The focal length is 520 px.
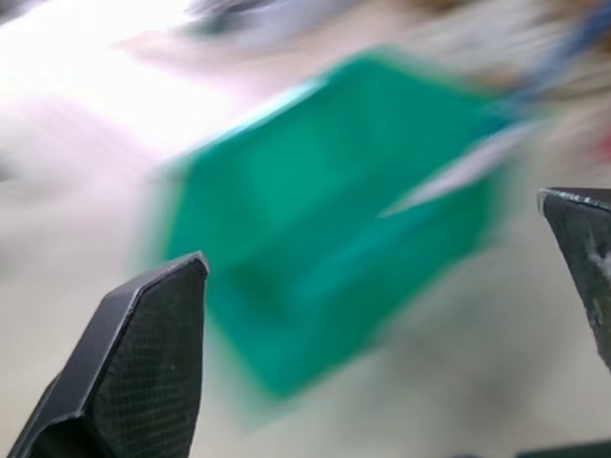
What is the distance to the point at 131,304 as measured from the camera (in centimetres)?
7.6

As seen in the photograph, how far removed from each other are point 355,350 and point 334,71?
0.449 ft

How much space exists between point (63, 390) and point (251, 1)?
1.438ft

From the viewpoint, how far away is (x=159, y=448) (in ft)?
0.244

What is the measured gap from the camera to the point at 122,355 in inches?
2.73

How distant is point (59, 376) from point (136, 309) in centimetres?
1.3

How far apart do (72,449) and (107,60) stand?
19.12 inches

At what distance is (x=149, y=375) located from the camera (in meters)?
0.075

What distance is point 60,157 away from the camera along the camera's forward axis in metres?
0.389

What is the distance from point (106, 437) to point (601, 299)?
0.244 ft

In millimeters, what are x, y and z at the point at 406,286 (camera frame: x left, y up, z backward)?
(-44, -25, -224)

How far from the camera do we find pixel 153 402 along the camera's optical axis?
0.246 feet

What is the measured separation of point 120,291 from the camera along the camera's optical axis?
81mm

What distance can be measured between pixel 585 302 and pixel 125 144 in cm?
36.4

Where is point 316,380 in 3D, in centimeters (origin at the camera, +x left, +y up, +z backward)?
(-0.5, -6.3, -21.5)

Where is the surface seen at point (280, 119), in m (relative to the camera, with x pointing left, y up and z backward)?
(0.012, 0.054, -0.253)

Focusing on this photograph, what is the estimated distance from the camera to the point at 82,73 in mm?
475

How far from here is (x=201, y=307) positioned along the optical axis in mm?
102
